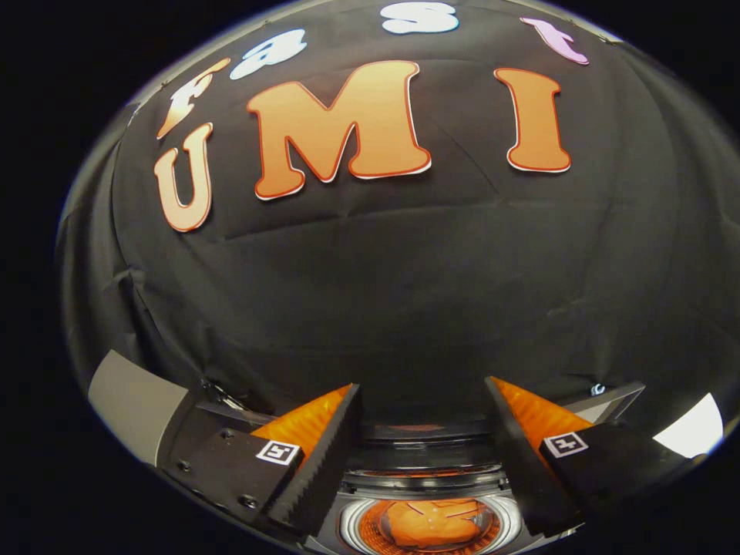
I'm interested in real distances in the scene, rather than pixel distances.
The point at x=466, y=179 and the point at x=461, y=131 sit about one hundred twenty-five millimetres from each other.
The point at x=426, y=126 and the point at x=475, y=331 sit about five hundred ninety-nine millimetres from each other.
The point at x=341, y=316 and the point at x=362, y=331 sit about seventy-six millimetres from each other.
